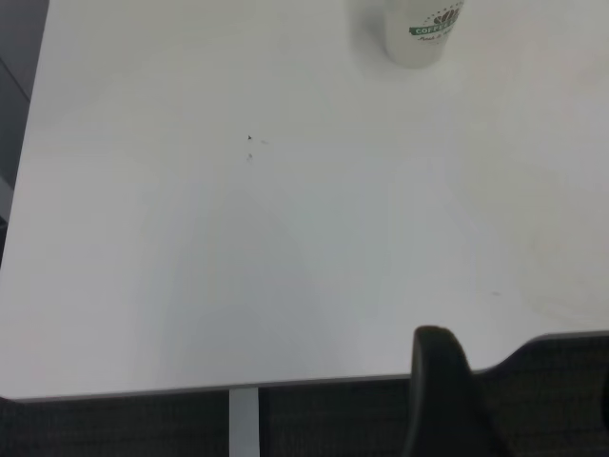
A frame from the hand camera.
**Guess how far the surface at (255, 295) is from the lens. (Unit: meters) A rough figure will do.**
It's about 0.50 meters away.

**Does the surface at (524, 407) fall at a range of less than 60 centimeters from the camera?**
No

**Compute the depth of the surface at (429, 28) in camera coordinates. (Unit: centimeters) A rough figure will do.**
55 centimeters from the camera.

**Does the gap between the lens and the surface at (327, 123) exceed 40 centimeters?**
Yes

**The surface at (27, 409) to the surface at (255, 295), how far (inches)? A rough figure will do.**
I get 43 inches.

